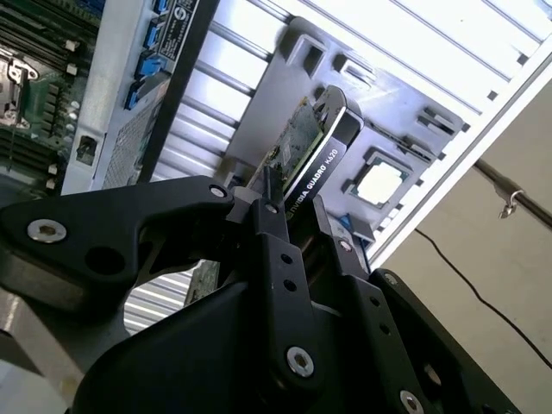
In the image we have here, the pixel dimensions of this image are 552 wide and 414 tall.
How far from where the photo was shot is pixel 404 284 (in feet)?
0.372

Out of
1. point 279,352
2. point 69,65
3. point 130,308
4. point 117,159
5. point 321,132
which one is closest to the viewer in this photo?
point 279,352

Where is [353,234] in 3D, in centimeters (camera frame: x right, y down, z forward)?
(9.2, 3.3, 40.2)

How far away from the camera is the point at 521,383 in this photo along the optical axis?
2.151 m

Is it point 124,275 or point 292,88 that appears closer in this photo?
point 124,275

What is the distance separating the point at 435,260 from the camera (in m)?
1.587

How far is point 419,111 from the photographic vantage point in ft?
1.191

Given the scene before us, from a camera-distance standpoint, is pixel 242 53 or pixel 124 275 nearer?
pixel 124 275

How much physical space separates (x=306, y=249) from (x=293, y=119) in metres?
0.072

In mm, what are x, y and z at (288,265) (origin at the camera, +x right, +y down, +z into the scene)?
(3, 15, 87)

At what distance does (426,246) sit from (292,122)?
5.083ft

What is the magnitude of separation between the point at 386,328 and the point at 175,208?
0.061m

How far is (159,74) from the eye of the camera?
311 mm

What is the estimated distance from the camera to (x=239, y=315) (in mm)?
75

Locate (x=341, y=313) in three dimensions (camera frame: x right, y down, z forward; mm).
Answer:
(18, 28, 90)

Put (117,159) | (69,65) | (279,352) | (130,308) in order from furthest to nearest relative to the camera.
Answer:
(130,308), (69,65), (117,159), (279,352)

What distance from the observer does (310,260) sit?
124mm

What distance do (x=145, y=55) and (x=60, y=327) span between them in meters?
0.185

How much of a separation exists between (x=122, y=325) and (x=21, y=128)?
0.382 meters

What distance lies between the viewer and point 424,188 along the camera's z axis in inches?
16.62

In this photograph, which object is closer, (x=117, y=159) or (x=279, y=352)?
(x=279, y=352)

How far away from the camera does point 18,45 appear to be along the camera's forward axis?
0.309 meters

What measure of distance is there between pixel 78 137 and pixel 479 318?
6.934 ft
